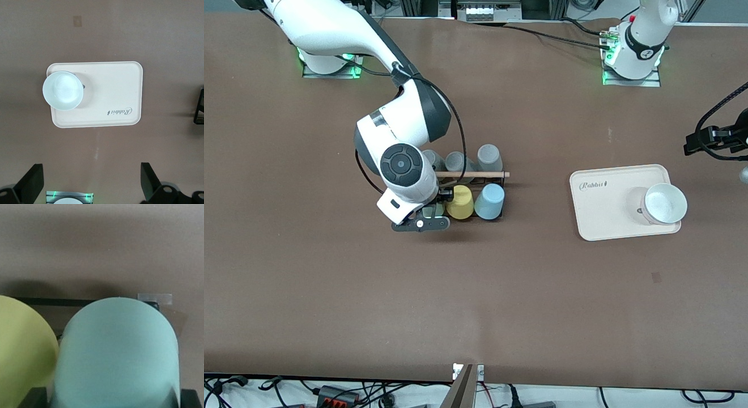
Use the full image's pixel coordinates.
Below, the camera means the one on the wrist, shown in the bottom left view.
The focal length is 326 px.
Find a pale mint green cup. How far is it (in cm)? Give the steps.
Position in the image: (115, 360)
Endpoints: (54, 391), (180, 391)
Apparent size = 180 - 54 = 126 px
Real size ~ 5.7 cm
Depth = focal length * real size / apparent size = 326 * 5.7 / 126 = 14.7 cm
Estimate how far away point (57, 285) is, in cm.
28.3
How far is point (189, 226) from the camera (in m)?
0.27
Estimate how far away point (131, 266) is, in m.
0.28
